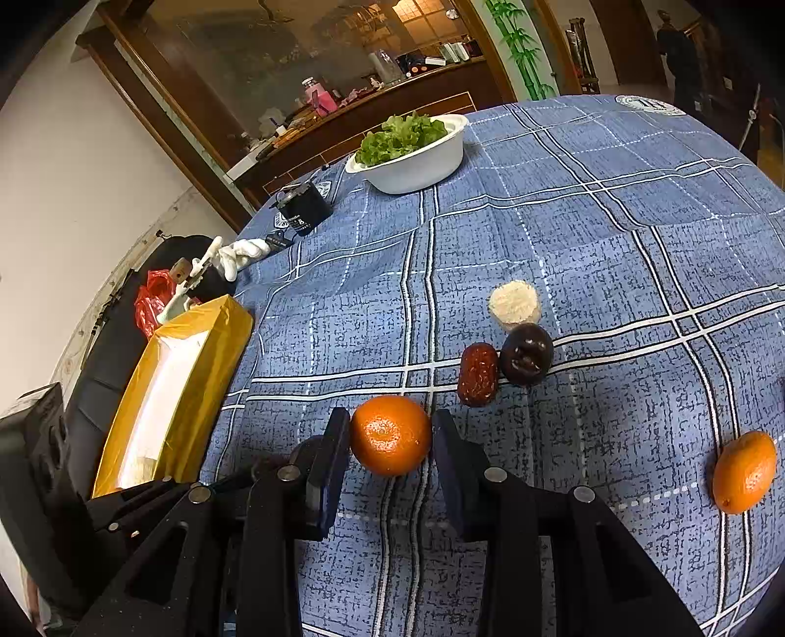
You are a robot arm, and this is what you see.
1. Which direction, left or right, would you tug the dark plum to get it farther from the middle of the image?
right
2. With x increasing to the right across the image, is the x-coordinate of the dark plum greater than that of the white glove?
yes
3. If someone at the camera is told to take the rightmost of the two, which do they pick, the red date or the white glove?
the red date
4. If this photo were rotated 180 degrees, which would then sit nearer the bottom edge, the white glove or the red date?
the white glove
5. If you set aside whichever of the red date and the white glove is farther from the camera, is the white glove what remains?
no
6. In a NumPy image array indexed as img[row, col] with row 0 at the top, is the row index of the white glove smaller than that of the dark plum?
yes
